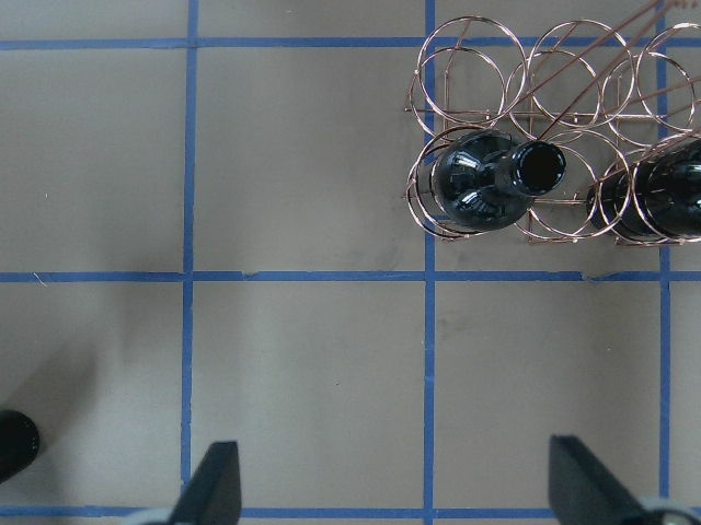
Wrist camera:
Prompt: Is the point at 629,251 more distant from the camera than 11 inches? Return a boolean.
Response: true

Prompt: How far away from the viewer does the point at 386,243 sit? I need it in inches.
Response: roughly 20 inches

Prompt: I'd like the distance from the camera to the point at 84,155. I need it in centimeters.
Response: roughly 52 centimeters

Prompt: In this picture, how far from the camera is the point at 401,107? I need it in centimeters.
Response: roughly 52 centimeters

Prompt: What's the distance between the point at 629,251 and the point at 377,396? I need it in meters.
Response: roughly 0.29 meters

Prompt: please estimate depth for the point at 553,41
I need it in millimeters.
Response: roughly 520 millimeters

